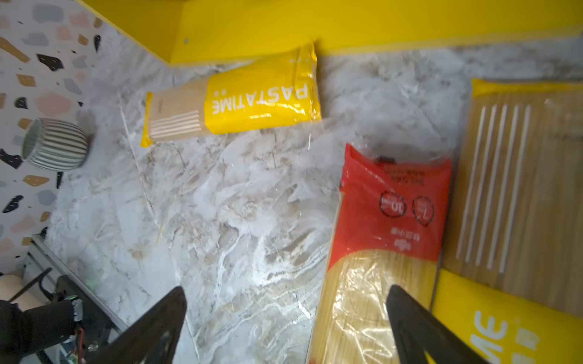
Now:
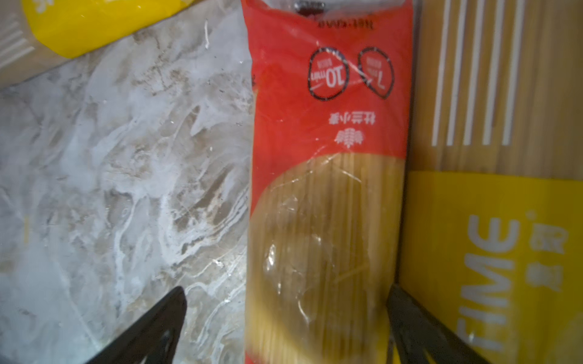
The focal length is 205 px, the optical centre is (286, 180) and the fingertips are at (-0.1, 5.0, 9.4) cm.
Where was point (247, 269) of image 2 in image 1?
[319, 305]
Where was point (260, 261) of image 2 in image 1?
[331, 302]
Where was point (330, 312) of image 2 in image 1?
[378, 348]
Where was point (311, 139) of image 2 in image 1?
[378, 237]
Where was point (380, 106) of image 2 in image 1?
[423, 231]
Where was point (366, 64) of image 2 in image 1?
[417, 205]
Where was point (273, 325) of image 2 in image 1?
[334, 348]
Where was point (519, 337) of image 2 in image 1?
out of view
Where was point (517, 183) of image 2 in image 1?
[508, 298]
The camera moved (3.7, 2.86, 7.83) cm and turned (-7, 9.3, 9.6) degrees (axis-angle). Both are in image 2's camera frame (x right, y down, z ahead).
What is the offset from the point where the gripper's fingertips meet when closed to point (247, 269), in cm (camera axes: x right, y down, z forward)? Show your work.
Same point in image 1: (319, 305)
Lens distortion: small
Without the rotation = (319, 305) rotated by (7, -9.3, -9.6) degrees = (301, 267)
Shift in x = 301 - 247 = 54 px
Pixels from centre = 301 - 286 = 15 px
Depth = (focal length * move right - pixels from centre * move ahead) / shift = (205 * 3.7 - 15 * 7.83) / 54 = (758.5 - 117.45) / 54 = 641.05 / 54 = 11.9 cm
Right of the camera ≈ -2.3 cm
Down from the camera ≈ 4.9 cm
Offset = (right, down, depth) - fingertips = (-2.3, 4.9, 11.9) - (-0.1, 5.0, 9.4) = (-2.2, -0.1, 2.5) cm
Would the fingertips close on that exact spot? no
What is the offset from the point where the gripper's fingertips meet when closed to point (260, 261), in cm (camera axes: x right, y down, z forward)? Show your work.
Same point in image 1: (331, 302)
Lens distortion: small
Without the rotation = (331, 302) rotated by (7, -9.3, -9.6) degrees = (311, 262)
Shift in x = 311 - 260 = 51 px
Pixels from centre = 311 - 286 = 25 px
Depth = (focal length * move right - pixels from centre * move ahead) / shift = (205 * 3.7 - 25 * 7.83) / 51 = (758.5 - 195.75) / 51 = 562.75 / 51 = 11.0 cm
Right of the camera ≈ -1.4 cm
Down from the camera ≈ 4.1 cm
Offset = (right, down, depth) - fingertips = (-1.4, 4.1, 11.0) - (-0.1, 5.0, 9.4) = (-1.3, -0.9, 1.6) cm
Would the fingertips close on that exact spot? no
